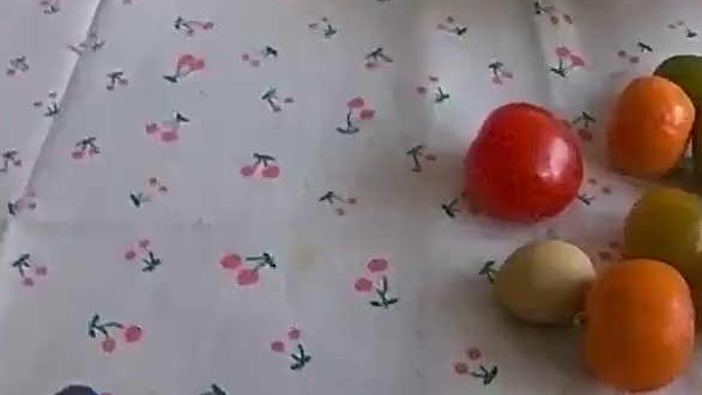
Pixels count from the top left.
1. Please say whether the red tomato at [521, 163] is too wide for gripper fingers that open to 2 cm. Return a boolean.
True
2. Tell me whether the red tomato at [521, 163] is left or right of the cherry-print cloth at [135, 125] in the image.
Right
